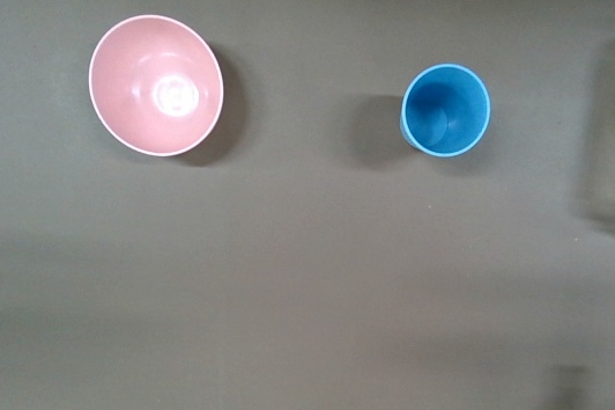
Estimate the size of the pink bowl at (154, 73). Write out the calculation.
True size ≈ 13.3 cm
Edge pixels: (110, 131), (201, 39)
Apparent size = √((201 - 110)² + (131 - 39)²) = 129 px
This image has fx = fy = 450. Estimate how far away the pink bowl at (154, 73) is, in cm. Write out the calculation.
Depth = focal length · true size / apparent size = 450 · 13.3 / 129 = 46.4 cm
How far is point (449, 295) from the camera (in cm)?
56.1
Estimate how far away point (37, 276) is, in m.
0.542
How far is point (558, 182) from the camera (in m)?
0.536
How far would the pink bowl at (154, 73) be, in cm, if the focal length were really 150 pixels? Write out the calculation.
Depth = focal length · true size / apparent size = 150 · 13.3 / 129 = 15.5 cm
